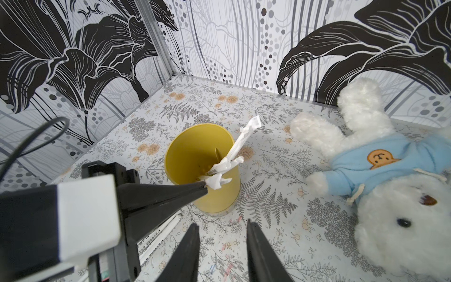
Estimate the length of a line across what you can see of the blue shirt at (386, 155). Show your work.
Actual size: about 6.6 cm
Edges: (382, 138), (393, 178)
Size in the image = sqrt((393 - 382)^2 + (178 - 138)^2) = 41 px
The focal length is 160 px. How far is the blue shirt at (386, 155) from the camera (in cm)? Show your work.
Depth = focal length * actual size / size in the image = 160 * 6.6 / 41 = 25.8 cm
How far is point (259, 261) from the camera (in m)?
0.066
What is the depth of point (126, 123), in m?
0.583
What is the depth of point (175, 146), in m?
0.275
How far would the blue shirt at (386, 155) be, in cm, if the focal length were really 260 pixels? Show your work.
Depth = focal length * actual size / size in the image = 260 * 6.6 / 41 = 41.9 cm
